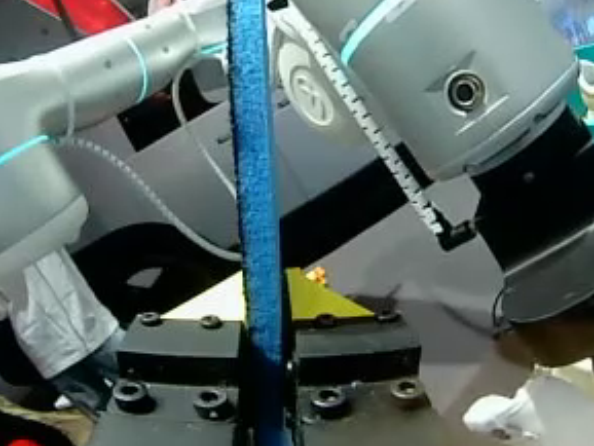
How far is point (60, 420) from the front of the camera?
165.4cm

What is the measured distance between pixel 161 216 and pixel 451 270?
2.291 meters

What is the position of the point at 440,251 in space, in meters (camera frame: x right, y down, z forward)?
(0.256, 0.060, 0.755)

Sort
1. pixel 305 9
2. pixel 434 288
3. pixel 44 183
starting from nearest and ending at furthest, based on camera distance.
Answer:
pixel 305 9, pixel 44 183, pixel 434 288

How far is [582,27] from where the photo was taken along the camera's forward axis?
3.641m

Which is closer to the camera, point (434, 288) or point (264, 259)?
point (264, 259)

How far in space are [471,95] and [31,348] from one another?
5.274 feet

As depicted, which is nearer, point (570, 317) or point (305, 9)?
point (570, 317)

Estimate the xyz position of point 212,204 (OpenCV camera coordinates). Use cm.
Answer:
(-52.8, -11.0, 271.2)

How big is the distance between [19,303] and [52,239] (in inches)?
47.76

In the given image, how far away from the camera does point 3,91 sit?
0.323 meters

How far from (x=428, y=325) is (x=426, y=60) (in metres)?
0.508

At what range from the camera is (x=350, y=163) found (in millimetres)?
2766

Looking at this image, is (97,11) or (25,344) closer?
(25,344)

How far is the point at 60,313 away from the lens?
135.9 centimetres

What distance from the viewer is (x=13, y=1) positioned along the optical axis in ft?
15.768

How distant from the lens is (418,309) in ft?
2.132

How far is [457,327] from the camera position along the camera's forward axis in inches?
21.73

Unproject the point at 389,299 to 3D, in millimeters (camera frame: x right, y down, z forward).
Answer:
(155, 133, 725)

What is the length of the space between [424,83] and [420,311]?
532 millimetres

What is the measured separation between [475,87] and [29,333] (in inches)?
62.35

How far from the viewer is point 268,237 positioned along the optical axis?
90 millimetres

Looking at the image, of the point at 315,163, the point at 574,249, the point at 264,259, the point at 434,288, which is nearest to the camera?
the point at 264,259
